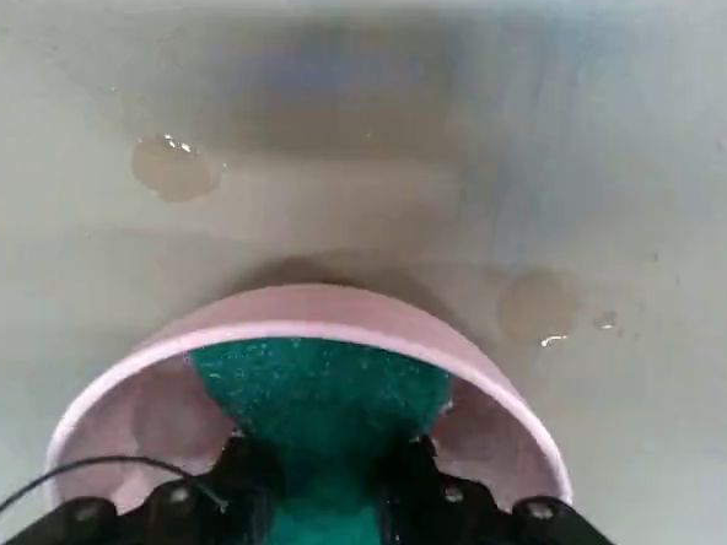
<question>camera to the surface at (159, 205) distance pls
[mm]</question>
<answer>roughly 144 millimeters</answer>
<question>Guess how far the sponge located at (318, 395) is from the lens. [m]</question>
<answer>roughly 0.122 meters</answer>
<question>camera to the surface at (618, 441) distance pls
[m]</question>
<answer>roughly 0.178 meters</answer>
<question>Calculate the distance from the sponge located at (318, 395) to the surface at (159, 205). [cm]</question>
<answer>roughly 7.6 centimeters</answer>
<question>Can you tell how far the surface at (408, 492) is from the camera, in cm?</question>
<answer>roughly 10.7 centimeters</answer>
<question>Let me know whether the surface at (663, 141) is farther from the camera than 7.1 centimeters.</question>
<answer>yes</answer>
